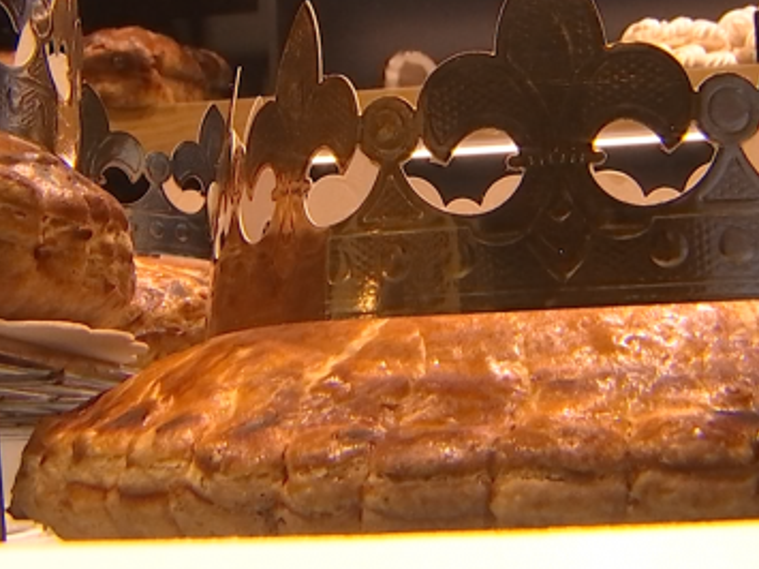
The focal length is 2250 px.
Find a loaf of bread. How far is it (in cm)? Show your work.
Position in the image: (150, 69)
Edge pixels: (84, 60), (229, 80)
Apparent size = √((229 − 84)² + (80 − 60)²) = 146 px
Actual size ≈ 11.9 cm
Distance = focal length × actual size / apparent size = 2250 × 11.9 / 146 = 183.4 cm
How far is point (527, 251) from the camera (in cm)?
86.2
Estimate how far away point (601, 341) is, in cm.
84.2
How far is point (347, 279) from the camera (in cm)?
87.4
